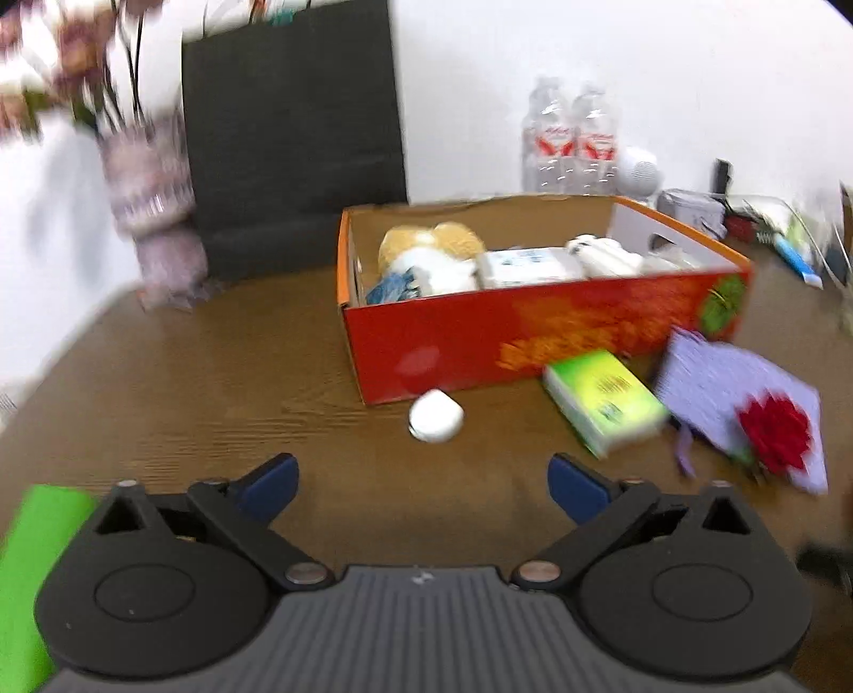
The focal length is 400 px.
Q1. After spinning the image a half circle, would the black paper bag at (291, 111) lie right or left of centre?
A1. right

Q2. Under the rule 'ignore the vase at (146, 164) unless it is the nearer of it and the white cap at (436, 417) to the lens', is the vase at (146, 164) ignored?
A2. yes

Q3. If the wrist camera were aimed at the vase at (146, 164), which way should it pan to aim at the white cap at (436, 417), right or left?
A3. right

